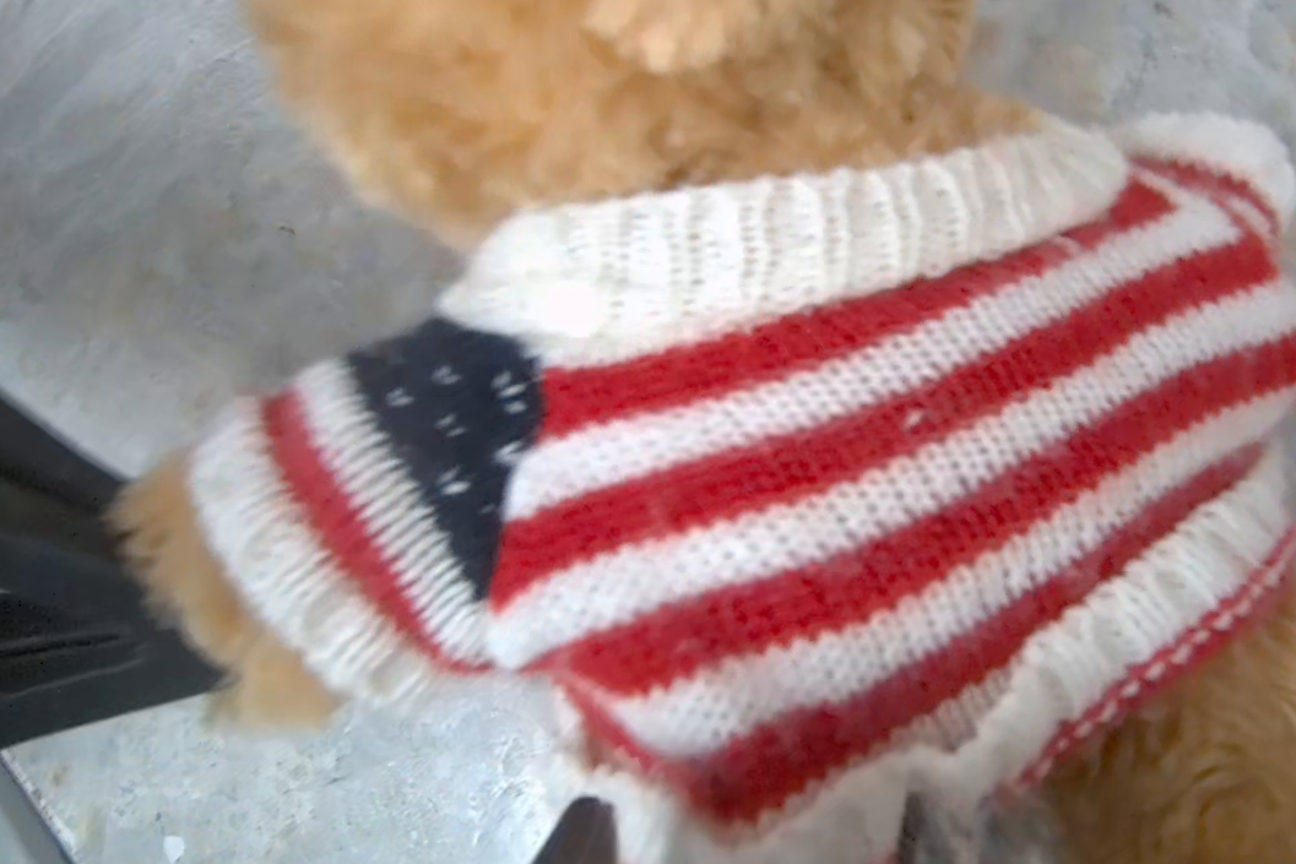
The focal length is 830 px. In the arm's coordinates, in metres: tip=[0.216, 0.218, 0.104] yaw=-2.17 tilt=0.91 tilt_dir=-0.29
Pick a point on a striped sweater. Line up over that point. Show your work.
Striped sweater: pixel (822, 461)
Going straight down, the gripper lands at: (741, 843)
Error right in the image: about 0.013 m
Error up in the image: about 0.040 m
Image right, in the arm's axes = (cos(yaw), sin(yaw)) = (cos(-2.17), sin(-2.17)) = (-0.564, -0.826)
Image up, in the arm's axes = (-sin(yaw), cos(yaw)) = (0.826, -0.564)
Move = error right * image right + error up * image up = 0.013 * (-0.564, -0.826) + 0.040 * (0.826, -0.564) = (0.026, -0.033) m
Target = tip + move = (0.216, 0.218) + (0.026, -0.033) = (0.242, 0.185) m
Length of the move = sqrt(0.026^2 + (-0.033)^2) = 0.042 m
Lined up before the move (within 0.02 m)? 0.042 >= 0.02, so no
